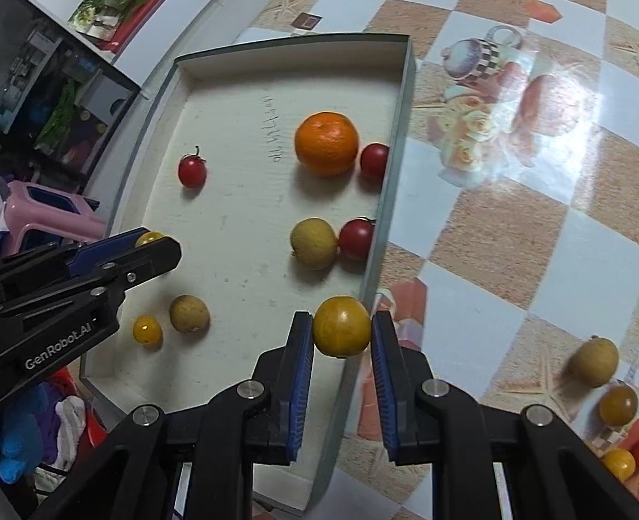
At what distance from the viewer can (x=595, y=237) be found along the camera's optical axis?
0.489 ft

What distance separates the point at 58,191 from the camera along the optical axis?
1.077 metres

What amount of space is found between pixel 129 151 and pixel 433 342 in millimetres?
1397

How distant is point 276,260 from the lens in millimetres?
215

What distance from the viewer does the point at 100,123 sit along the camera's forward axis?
1178 mm

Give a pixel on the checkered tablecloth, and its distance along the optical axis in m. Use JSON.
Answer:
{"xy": [545, 201], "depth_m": 0.165}

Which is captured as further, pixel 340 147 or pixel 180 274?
pixel 180 274

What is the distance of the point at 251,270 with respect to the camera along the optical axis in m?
0.219

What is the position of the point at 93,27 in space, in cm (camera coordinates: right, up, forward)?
(-98.3, 94.4, 98.2)

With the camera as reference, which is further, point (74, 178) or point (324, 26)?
point (74, 178)

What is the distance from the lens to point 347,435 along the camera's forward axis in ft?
0.600

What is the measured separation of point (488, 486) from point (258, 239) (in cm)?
19.6

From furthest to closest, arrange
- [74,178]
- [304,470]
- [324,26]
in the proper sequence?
[74,178]
[324,26]
[304,470]

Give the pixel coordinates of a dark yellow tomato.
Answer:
(617, 404)

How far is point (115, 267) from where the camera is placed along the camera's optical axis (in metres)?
0.144

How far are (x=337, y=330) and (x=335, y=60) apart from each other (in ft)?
0.651

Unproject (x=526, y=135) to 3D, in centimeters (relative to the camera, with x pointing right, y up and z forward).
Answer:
(12.7, 7.5, 17.5)

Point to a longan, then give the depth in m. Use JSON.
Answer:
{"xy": [594, 361], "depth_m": 0.123}

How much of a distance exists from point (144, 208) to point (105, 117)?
4.286 feet

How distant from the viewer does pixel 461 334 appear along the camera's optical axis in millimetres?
171
